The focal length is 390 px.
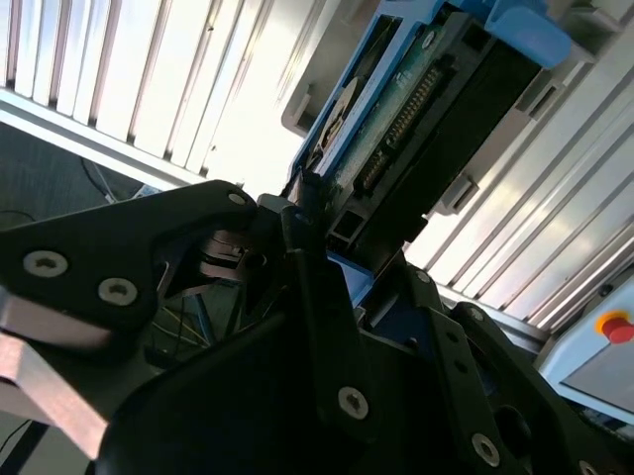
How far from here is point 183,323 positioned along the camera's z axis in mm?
1633

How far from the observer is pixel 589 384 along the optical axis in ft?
1.665

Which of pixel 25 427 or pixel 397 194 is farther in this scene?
pixel 25 427

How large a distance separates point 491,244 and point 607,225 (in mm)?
125

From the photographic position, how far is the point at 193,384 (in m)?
0.065

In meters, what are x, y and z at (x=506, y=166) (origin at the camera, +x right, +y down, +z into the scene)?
(0.197, -0.070, 0.401)

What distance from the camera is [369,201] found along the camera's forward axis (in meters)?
0.122

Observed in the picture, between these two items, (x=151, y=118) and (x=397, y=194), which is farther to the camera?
(x=151, y=118)

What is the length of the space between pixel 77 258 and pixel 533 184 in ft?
1.438

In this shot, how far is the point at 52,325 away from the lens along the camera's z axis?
6.3cm

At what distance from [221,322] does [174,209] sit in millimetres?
1614

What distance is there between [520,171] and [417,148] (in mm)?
345

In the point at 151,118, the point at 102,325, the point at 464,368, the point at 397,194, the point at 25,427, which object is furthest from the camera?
the point at 25,427

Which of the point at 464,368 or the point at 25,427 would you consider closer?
the point at 464,368

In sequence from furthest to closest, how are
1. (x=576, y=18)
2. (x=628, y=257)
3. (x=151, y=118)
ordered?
1. (x=628, y=257)
2. (x=151, y=118)
3. (x=576, y=18)

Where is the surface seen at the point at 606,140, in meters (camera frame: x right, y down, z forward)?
(0.288, -0.094, 0.383)

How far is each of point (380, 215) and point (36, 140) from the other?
1540 mm

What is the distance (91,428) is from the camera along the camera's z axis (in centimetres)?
6.1

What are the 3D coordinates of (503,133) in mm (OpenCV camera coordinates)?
(181, -98, 375)

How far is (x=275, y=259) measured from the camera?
11.6 cm

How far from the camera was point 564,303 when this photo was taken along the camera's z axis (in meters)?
0.488

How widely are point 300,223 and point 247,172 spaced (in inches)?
12.37

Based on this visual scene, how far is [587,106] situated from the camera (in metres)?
0.368
